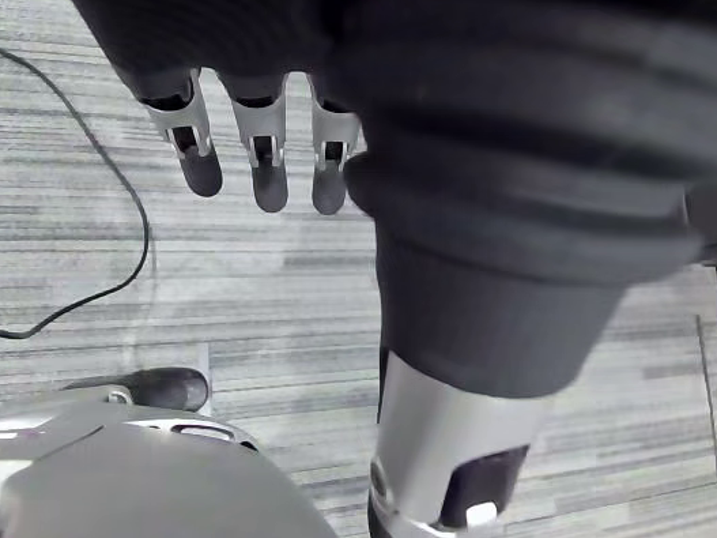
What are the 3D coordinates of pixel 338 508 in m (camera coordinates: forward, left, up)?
(0.638, 0.032, -0.372)

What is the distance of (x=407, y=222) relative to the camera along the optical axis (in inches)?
2.21

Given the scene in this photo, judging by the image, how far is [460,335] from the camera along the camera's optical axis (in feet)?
0.20

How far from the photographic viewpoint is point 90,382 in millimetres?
533

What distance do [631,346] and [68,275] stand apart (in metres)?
1.03

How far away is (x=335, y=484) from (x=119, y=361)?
369 millimetres

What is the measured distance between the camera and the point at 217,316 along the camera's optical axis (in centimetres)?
59.2

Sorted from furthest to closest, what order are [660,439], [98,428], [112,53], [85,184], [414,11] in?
[660,439] → [85,184] → [98,428] → [112,53] → [414,11]

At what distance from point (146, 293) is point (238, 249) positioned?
0.461 ft

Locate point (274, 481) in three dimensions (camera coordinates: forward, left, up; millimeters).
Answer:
(169, 35, -88)

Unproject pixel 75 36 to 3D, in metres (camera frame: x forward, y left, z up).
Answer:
(0.559, 0.403, 0.332)

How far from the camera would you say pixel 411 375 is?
0.07 metres

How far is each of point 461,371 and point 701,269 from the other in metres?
1.13

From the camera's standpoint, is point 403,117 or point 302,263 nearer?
point 403,117

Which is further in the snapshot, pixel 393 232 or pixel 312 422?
pixel 312 422

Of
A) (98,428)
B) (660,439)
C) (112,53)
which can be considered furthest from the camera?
(660,439)

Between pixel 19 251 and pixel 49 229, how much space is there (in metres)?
0.04

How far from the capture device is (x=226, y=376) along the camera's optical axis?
0.59 meters

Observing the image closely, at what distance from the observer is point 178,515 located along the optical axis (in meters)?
0.12

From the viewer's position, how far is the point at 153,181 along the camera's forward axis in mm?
577

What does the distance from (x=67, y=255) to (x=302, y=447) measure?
0.43 metres

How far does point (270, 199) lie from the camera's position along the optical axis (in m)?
0.20

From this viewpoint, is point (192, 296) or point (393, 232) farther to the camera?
point (192, 296)
